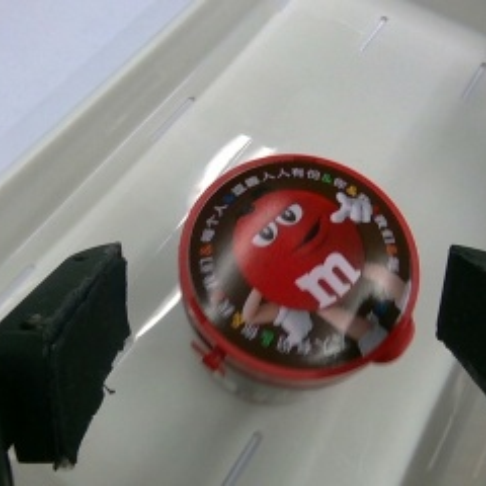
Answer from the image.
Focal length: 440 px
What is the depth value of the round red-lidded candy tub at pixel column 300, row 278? I'd say 113 mm.
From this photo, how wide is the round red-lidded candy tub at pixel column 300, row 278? Looks like 65 mm.
